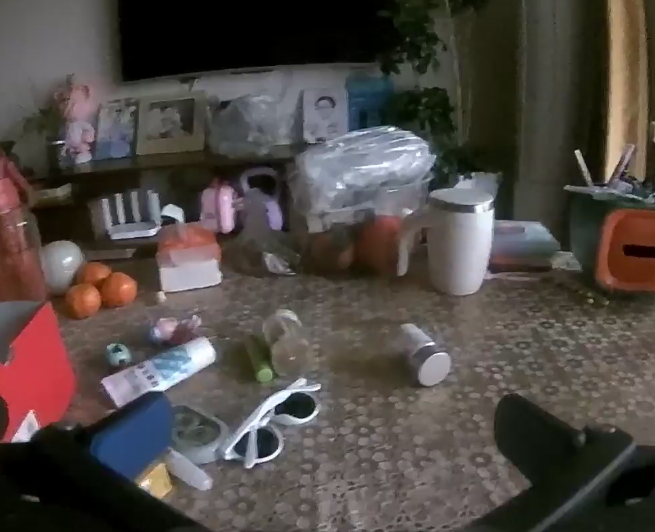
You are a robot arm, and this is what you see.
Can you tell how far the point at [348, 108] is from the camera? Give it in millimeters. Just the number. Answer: 2051
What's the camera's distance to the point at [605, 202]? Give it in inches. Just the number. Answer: 24.0
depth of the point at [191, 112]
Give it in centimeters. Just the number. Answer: 206.5
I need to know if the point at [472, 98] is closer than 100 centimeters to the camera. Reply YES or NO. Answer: NO
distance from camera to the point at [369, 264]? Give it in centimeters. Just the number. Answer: 74.8
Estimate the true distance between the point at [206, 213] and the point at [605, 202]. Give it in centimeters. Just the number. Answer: 155.9
